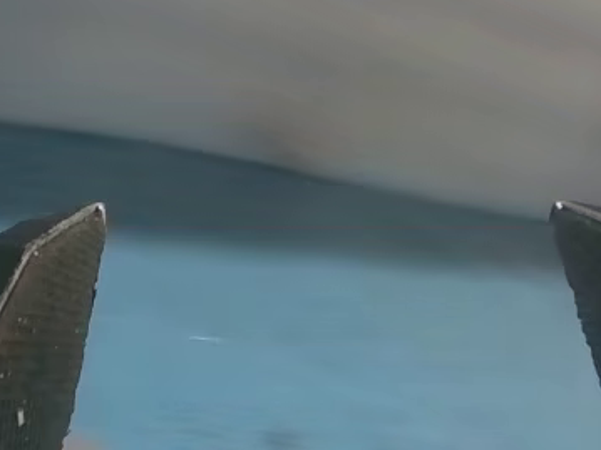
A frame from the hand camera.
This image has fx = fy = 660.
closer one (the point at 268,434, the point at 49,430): point at 49,430
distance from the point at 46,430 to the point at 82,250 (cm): 2.6
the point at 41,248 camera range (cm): 7.9
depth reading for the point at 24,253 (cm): 7.6
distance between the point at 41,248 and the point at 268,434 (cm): 25.1
